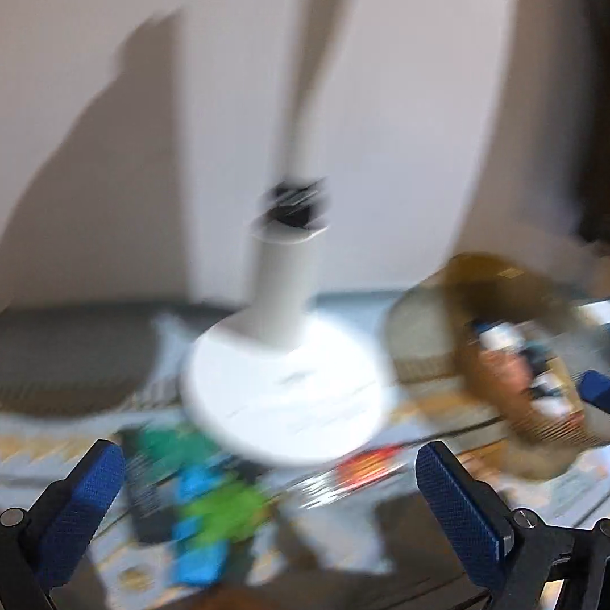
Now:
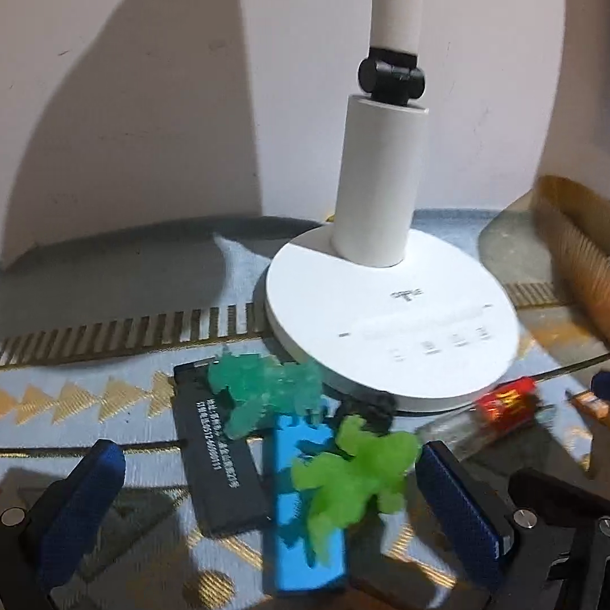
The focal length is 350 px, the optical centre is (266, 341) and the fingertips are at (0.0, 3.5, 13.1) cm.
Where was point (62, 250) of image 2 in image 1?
[34, 313]
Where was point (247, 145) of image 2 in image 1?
[186, 241]
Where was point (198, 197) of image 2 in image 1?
[147, 280]
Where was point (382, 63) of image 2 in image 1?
[284, 193]
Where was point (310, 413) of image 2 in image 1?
[209, 467]
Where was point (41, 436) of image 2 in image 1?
[22, 470]
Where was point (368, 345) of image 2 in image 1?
[257, 419]
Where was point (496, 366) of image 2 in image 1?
[359, 438]
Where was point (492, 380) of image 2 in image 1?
[357, 446]
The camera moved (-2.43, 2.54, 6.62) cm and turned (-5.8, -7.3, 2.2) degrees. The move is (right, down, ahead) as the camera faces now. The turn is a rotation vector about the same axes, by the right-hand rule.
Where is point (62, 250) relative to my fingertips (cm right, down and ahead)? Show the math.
Match in image 1: (34, 313)
Lens distortion: too large to triangulate
Estimated depth ≈ 24.4 cm
Right of the camera ≈ -16.7 cm
Down from the camera ≈ -7.4 cm
Offset = (right, down, depth) - fingertips = (-16.7, -7.4, 24.4) - (0.0, 3.5, 13.1) = (-16.7, -10.9, 11.3) cm
Would the fingertips close on that exact spot? no
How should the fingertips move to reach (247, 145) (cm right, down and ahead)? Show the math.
Match in image 1: (186, 241)
Lens distortion: too large to triangulate
Estimated depth ≈ 21.7 cm
Right of the camera ≈ -1.4 cm
Down from the camera ≈ -13.7 cm
Offset = (right, down, depth) - fingertips = (-1.4, -13.7, 21.7) - (0.0, 3.5, 13.1) = (-1.4, -17.2, 8.6) cm
Would the fingertips close on that exact spot? no
